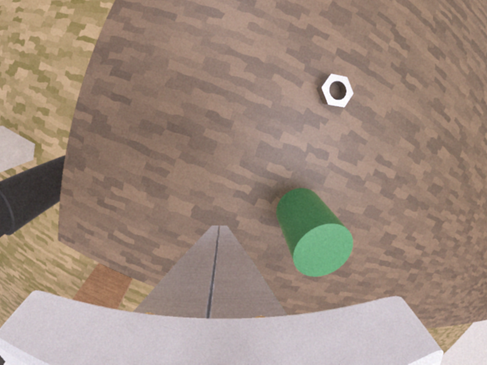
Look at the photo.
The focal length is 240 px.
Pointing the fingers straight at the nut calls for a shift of 13cm right and 10cm up.
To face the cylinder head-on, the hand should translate 7cm right and 2cm down.
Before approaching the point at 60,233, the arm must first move 25cm left and 8cm down.
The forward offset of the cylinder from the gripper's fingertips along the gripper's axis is 2cm.
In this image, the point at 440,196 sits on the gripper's right.
